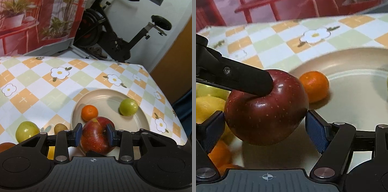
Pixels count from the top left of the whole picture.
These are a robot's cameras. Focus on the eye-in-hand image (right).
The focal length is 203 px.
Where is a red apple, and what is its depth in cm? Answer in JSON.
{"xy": [266, 109], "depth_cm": 12.6}
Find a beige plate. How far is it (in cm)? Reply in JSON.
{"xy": [355, 66], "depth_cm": 22.4}
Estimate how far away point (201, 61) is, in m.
0.10
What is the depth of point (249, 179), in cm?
5.6
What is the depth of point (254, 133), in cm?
12.8
